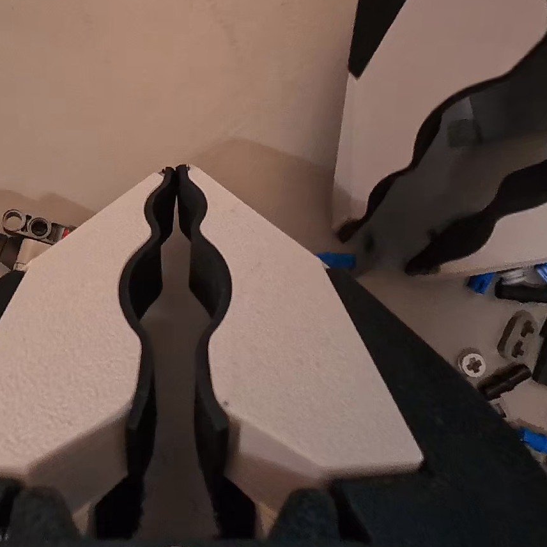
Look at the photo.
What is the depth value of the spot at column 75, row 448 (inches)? 2.5 in
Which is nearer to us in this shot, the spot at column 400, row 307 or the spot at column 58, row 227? The spot at column 58, row 227
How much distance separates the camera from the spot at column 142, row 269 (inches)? 3.8 in
